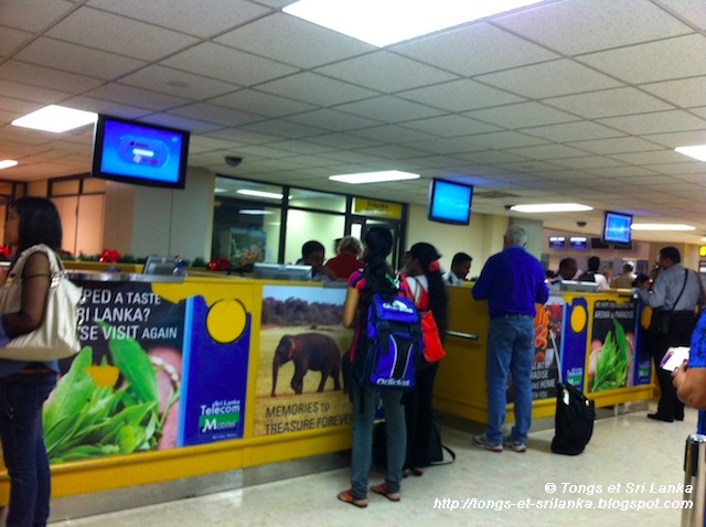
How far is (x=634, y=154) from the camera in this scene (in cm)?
621

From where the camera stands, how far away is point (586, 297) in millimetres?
5438

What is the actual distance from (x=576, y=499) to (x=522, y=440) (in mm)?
943

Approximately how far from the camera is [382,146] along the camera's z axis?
263 inches

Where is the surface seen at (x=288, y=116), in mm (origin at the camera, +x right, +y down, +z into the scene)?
(-572, -1306, 5500)

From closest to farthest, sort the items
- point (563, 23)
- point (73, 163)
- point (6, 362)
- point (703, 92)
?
point (6, 362)
point (563, 23)
point (703, 92)
point (73, 163)

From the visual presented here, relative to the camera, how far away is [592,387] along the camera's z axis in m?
5.57

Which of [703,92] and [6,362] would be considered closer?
[6,362]

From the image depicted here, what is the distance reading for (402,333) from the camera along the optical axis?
10.5 feet

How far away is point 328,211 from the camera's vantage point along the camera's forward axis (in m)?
11.9

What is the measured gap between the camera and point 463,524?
3160 millimetres

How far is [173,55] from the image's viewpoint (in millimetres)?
3934

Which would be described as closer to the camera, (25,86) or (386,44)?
(386,44)

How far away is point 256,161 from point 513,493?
19.5 ft

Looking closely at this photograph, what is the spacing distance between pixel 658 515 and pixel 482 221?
11154 mm

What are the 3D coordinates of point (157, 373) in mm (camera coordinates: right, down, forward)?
(-966, 541, 3059)

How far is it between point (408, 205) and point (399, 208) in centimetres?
21

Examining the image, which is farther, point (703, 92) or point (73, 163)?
point (73, 163)

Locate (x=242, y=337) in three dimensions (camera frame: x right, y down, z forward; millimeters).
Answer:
(-605, 406, 3383)

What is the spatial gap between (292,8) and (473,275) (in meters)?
11.7

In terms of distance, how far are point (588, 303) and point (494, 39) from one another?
9.75 ft

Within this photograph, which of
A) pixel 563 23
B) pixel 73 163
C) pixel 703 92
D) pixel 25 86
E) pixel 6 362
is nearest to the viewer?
pixel 6 362

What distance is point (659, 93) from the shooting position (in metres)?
4.07
